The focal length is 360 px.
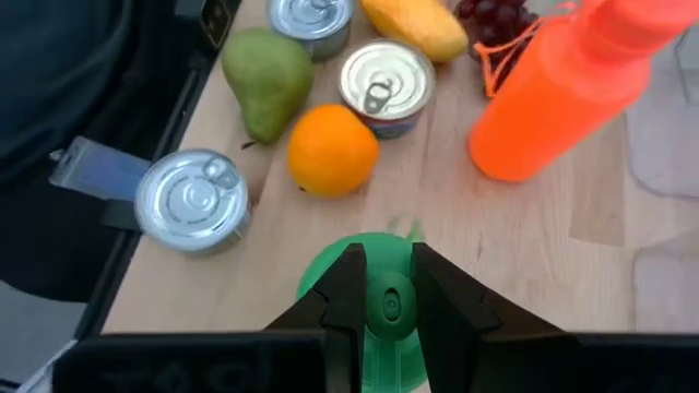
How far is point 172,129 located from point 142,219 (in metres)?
0.114

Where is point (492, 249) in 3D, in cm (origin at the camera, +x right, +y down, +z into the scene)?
(12.3, 4.5, 30.8)

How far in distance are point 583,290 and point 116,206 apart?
15.93 inches

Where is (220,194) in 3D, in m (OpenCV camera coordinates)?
(-0.102, -0.003, 0.277)

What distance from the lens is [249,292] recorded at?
0.291 m

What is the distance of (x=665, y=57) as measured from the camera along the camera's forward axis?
381 mm

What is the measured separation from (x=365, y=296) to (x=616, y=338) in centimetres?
5.1

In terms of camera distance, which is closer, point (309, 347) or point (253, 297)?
point (309, 347)

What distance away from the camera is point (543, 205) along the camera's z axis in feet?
1.056

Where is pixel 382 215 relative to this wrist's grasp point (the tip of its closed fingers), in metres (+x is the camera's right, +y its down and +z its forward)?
(0.018, -0.003, 0.207)

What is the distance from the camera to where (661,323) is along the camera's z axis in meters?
0.290

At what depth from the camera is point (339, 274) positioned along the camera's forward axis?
0.267 feet

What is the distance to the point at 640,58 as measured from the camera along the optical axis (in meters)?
0.192

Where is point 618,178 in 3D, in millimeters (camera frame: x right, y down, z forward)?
(254, -19, 333)

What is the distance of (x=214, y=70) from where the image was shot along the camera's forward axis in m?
0.362

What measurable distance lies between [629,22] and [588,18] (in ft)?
0.069

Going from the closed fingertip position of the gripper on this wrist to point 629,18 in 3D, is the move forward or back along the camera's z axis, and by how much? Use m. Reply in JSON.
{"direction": "forward", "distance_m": 0.061}

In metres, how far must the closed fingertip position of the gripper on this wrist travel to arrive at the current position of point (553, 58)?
0.184

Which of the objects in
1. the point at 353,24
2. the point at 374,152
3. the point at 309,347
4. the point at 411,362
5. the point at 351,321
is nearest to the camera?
the point at 309,347

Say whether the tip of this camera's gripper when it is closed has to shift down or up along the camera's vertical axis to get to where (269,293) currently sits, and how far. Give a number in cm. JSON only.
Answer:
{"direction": "down", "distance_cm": 6.0}

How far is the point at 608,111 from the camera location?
22.1 centimetres

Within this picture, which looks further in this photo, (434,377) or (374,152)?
(374,152)

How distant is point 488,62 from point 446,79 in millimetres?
44

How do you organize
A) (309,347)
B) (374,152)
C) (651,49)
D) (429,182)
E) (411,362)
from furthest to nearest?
(429,182) > (374,152) > (651,49) > (411,362) > (309,347)

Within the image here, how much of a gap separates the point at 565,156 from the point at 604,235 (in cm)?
8.0

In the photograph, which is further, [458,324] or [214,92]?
[214,92]

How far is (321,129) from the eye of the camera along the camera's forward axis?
26.7 cm
